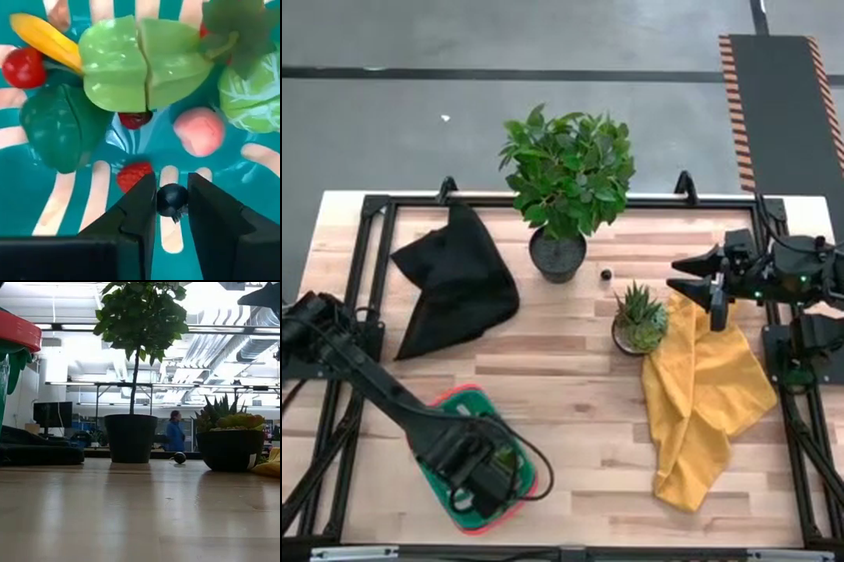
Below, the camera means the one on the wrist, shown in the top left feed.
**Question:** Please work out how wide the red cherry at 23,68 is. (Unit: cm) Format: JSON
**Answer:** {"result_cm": 2.4}

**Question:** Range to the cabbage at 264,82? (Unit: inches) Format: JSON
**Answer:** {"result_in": 5.2}

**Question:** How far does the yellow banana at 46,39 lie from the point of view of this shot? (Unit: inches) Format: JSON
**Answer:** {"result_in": 5.8}

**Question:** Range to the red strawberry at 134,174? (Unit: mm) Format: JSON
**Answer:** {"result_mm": 184}

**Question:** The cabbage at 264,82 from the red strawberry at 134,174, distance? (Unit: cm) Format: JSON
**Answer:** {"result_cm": 10.5}

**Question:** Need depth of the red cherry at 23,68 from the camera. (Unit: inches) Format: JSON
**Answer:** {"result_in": 5.9}

